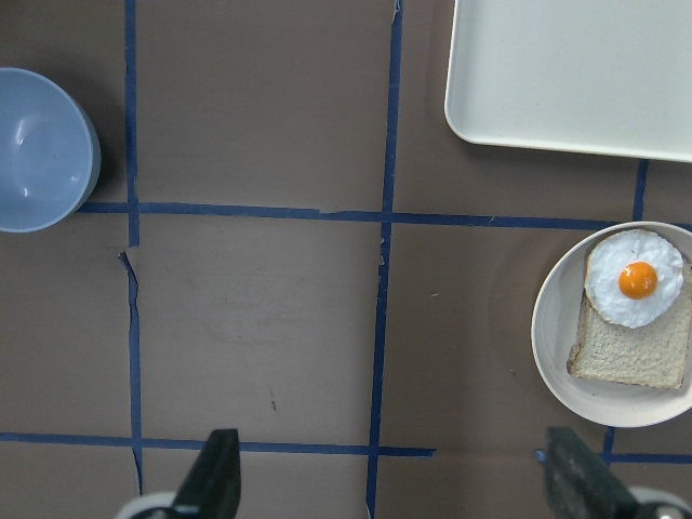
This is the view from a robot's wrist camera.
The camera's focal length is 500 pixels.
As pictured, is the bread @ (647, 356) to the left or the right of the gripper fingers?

right

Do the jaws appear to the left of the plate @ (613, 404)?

yes

